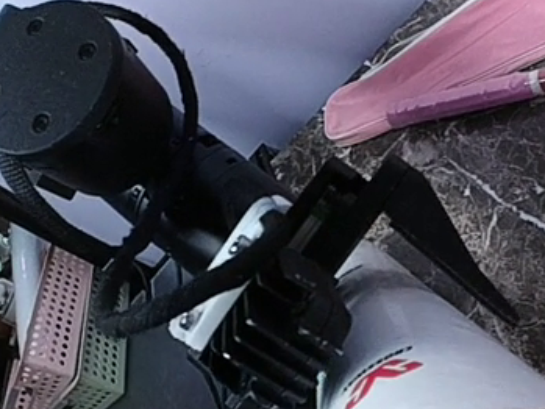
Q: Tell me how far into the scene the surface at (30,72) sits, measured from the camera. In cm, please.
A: Approximately 16.3 centimeters.
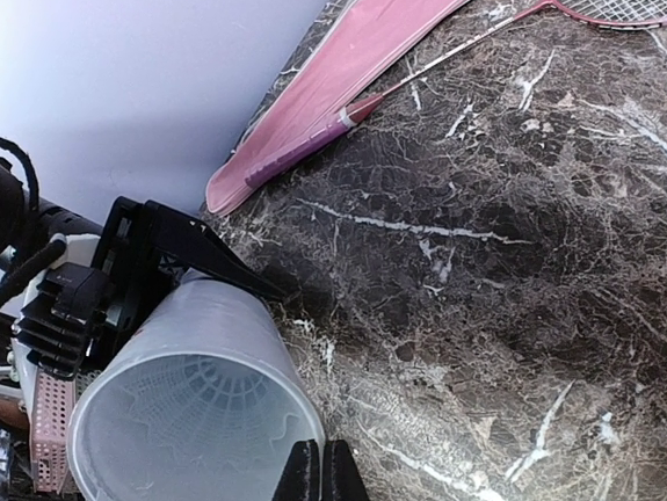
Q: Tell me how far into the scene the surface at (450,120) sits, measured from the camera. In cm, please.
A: Approximately 33.6 centimeters.
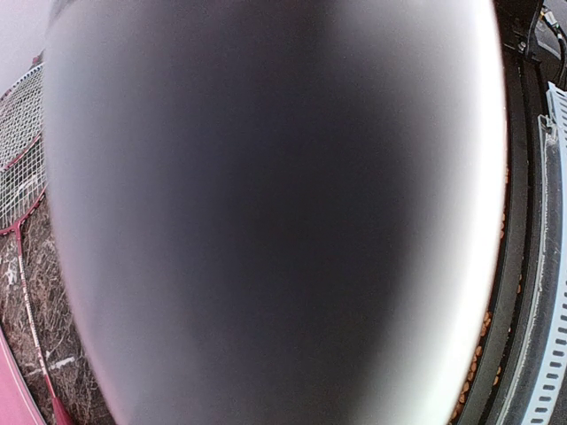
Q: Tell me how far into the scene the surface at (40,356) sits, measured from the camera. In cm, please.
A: Approximately 22.8 centimeters.
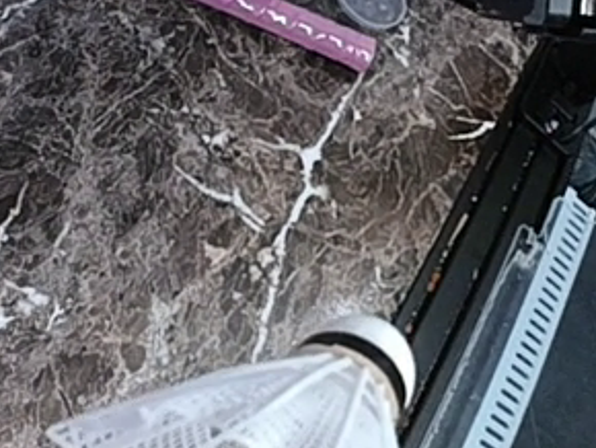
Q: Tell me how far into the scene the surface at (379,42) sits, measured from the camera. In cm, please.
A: Approximately 56.2 centimeters.
